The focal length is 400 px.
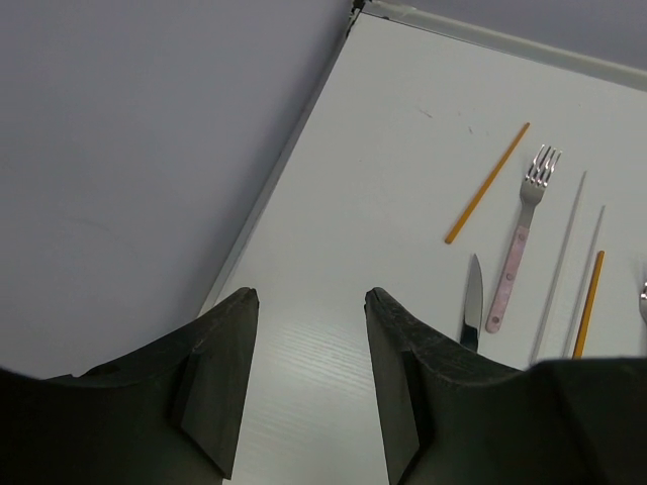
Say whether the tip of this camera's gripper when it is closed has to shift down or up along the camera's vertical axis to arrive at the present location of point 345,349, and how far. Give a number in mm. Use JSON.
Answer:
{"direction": "down", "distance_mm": 77}

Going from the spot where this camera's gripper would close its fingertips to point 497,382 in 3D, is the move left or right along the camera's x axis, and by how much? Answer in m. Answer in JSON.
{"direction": "right", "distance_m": 0.024}

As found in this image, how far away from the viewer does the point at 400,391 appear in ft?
0.272

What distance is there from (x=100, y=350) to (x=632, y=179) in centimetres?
54.4

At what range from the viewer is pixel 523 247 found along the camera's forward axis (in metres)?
0.398

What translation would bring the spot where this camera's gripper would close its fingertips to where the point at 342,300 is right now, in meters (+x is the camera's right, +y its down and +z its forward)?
(0.021, 0.034, 0.233)

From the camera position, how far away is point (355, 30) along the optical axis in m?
0.513

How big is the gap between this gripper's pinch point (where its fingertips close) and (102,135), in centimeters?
15.4

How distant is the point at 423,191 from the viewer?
42.7 cm

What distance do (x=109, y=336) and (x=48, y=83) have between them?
17.9 cm

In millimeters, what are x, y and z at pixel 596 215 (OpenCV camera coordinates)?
(288, -35, 417)

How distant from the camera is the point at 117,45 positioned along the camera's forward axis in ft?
0.664

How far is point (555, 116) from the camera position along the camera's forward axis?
46.5cm

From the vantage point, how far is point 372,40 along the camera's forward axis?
50.7 cm

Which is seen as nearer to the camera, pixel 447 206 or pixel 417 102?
pixel 447 206

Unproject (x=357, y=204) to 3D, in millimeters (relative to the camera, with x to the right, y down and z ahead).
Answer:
(33, -46, 421)

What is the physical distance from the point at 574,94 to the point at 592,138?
66 millimetres

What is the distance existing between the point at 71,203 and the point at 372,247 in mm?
267

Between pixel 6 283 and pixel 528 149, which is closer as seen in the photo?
pixel 6 283

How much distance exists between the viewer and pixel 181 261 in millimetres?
349

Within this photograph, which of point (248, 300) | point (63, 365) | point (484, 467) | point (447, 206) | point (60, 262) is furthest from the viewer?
point (447, 206)

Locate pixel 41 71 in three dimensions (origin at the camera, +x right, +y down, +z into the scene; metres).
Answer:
(-0.123, -0.076, 0.169)

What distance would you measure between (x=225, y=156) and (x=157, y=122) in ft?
0.362

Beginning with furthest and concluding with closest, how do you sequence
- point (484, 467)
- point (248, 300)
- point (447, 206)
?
point (447, 206)
point (248, 300)
point (484, 467)

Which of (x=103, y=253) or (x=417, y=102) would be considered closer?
(x=103, y=253)

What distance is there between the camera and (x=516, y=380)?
0.130 ft

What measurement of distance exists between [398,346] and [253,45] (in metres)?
0.330
